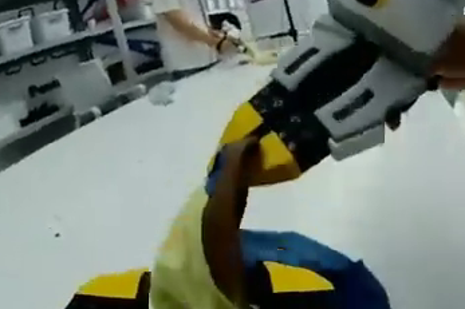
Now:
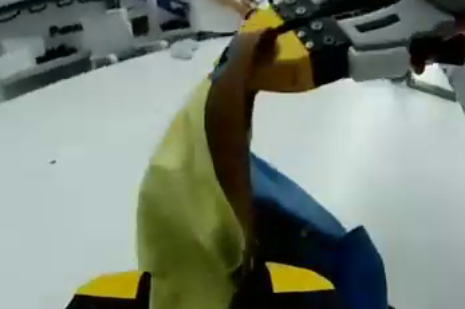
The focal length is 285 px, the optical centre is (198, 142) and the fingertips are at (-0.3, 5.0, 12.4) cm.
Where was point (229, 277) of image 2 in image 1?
out of view
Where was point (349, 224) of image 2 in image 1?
[349, 252]
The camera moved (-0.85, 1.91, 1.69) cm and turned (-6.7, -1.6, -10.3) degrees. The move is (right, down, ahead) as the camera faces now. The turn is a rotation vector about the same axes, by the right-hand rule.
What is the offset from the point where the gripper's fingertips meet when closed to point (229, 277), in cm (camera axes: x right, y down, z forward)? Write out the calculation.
Same point in image 1: out of view, so can't triangulate
Estimated depth ≈ 10.6 cm
Right of the camera ≈ 1.3 cm
Down from the camera ≈ 5.5 cm
From the fingertips = (right, down, depth) - fingertips = (1.3, 5.5, 10.6) - (-0.3, 5.0, 12.4) = (1.6, 0.5, -1.8) cm
Would the fingertips close on that exact spot? yes
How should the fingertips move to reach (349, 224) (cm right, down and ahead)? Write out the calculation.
Same point in image 1: (349, 252)
Lens distortion: too large to triangulate
Estimated depth ≈ 23.7 cm
Right of the camera ≈ 14.4 cm
Down from the camera ≈ 7.8 cm
From the fingertips = (right, down, depth) - fingertips = (14.4, 7.8, 23.7) - (-0.3, 5.0, 12.4) = (14.7, 2.8, 11.3) cm
Would the fingertips close on that exact spot? no
